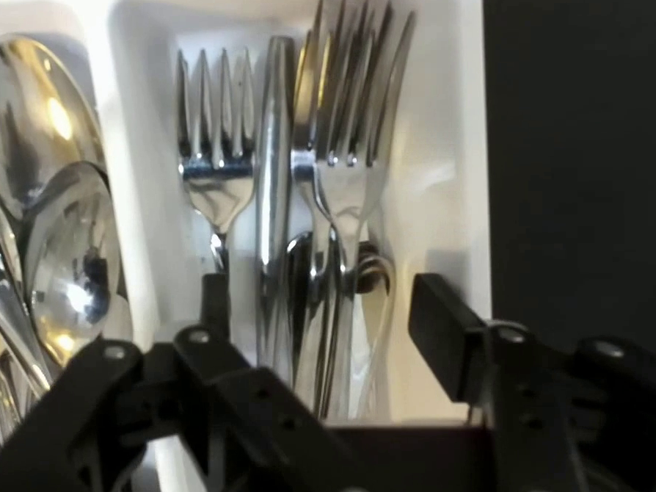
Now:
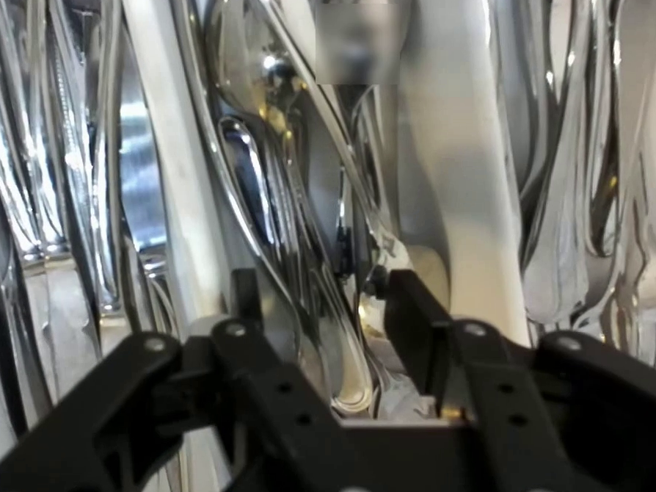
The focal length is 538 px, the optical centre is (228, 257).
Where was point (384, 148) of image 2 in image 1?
hidden
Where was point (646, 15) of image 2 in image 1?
[376, 284]
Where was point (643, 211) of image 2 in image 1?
hidden
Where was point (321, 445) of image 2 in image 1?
on the gripper
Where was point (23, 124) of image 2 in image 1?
out of view
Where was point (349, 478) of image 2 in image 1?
on the gripper
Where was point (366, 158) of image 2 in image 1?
hidden
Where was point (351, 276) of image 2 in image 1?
out of view
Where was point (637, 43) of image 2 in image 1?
[368, 306]
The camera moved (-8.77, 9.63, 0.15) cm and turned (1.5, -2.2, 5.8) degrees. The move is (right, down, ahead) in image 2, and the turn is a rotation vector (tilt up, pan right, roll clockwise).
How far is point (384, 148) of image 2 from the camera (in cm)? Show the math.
In image 1: hidden, so can't triangulate
Estimated depth: about 19.6 cm
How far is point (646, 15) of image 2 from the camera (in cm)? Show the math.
In image 1: (376, 284)
Lens distortion: small
With the camera's turn undone = (376, 284) rotated by (-1.5, 2.2, -5.8) degrees = (401, 282)
Parallax in y = 282 - 15 = 267 px
Pixels from centre = 282 - 257 = 25 px
Depth = (focal length * move down - pixels from centre * move ahead) / parallax = (538 * 9.63 - 25 * 0.15) / 267 = (5180.94 - 3.75) / 267 = 5177.19 / 267 = 19.4 cm
